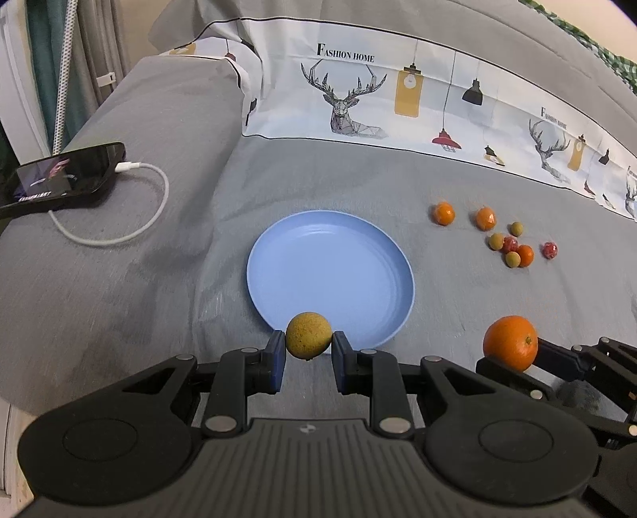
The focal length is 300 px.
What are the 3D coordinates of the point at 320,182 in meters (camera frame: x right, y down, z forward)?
(0.017, -0.138, 0.475)

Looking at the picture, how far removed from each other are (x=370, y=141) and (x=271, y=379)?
0.575 m

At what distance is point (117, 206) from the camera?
0.204m

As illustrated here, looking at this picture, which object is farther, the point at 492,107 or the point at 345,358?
the point at 492,107

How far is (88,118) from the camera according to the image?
572 mm

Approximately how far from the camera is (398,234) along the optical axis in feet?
1.398

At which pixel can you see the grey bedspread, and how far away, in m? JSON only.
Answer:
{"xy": [139, 287], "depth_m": 0.204}

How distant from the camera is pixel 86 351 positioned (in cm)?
15.0

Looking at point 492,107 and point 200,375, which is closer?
point 200,375

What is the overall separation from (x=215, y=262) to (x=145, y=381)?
0.951ft

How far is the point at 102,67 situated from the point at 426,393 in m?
0.898

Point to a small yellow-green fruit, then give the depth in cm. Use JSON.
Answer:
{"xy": [309, 336], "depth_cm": 14.0}

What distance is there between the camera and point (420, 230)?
1.437ft

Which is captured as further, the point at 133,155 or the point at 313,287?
the point at 313,287

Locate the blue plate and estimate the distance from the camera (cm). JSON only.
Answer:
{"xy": [331, 263], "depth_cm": 37.3}

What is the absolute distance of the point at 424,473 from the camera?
4.3 cm

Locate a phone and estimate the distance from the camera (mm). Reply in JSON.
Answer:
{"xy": [64, 177], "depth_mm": 187}

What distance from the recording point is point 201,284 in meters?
0.332

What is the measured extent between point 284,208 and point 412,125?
409 millimetres

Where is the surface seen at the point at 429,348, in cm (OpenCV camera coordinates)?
(14.1, 9.8, 32.3)

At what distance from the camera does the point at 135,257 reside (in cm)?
20.1
